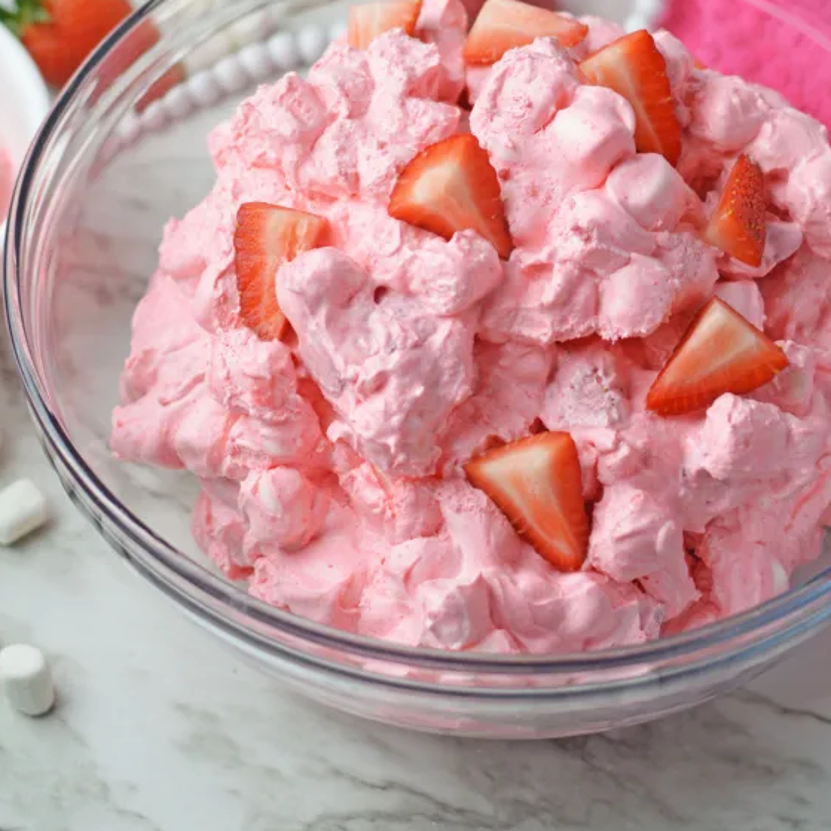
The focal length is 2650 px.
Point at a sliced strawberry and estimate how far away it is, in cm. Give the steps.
Pixel: (538, 495)
Endpoints: (507, 445), (581, 564)
Size in the image = sqrt((581 - 507)**2 + (564 - 445)**2) = 140 px
Physical size ~ 3.1 cm
Distance = focal length * physical size / size in the image = 2650 * 3.1 / 140 = 58.7 cm
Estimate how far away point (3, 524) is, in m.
0.656
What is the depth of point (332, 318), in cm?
59.0
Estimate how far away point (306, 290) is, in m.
0.588
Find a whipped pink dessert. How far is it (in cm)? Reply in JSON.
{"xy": [515, 333], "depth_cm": 59.7}
